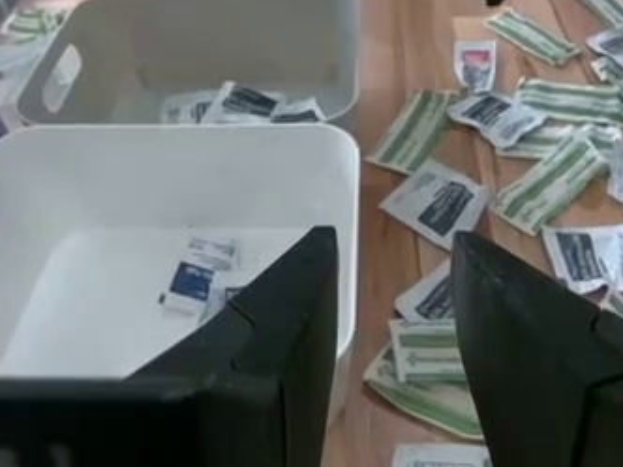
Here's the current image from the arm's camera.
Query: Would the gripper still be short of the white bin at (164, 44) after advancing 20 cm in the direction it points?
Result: yes
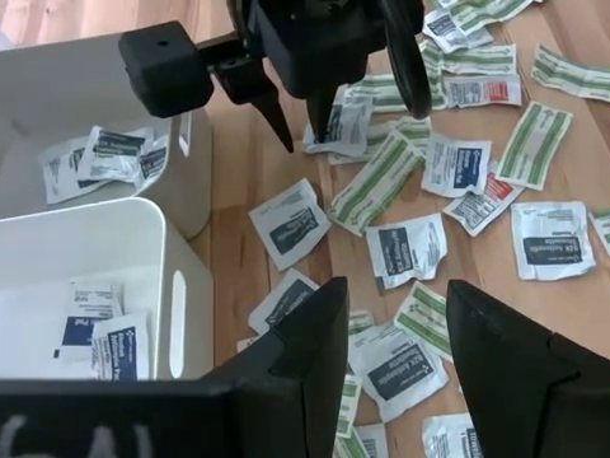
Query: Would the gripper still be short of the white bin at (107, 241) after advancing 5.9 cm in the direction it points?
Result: yes
